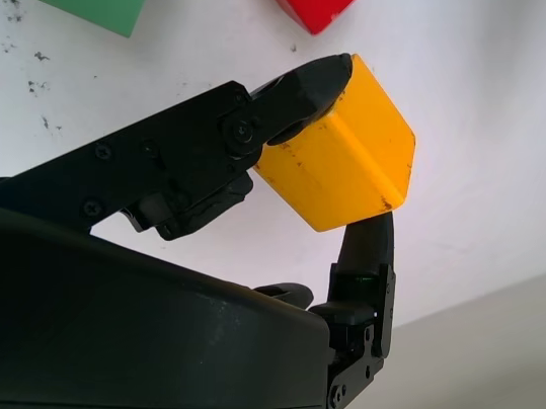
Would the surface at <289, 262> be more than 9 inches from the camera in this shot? Yes
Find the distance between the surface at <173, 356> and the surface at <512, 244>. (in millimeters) Roughly 710 millimeters
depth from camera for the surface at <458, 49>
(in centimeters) Roughly 32.8 centimeters
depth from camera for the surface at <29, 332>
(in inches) Roughly 1.9 inches
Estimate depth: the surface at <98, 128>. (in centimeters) Roughly 27.2 centimeters
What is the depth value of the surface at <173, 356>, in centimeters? Roughly 6.1 centimeters
